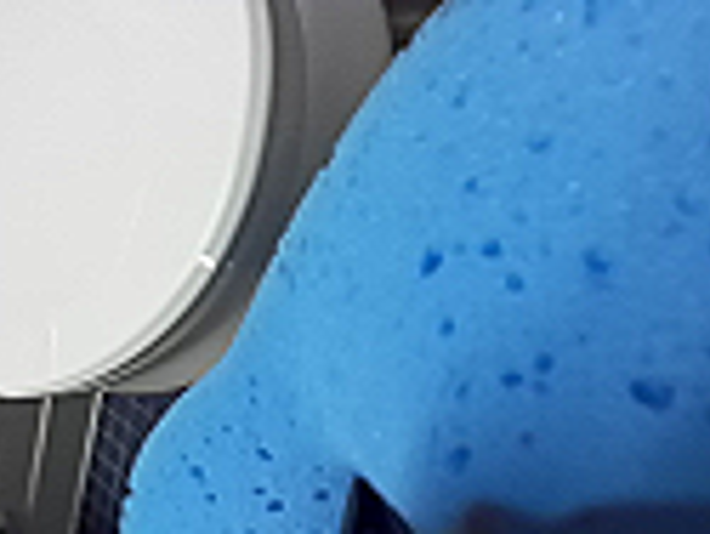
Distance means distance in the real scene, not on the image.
From point (116,25) to point (213,93) it is 69mm.
Point (224,110) sits 187mm from the camera.
Point (213,93) lies at roughly 190mm from the camera.
In the real scene, point (19,309) and point (224,110) are separated by 177mm, point to point.
Between point (71,485) and point (71,173), the one that comes first in depth is point (71,173).
Out of point (247,110) and point (19,309), the one further from the camera is point (19,309).
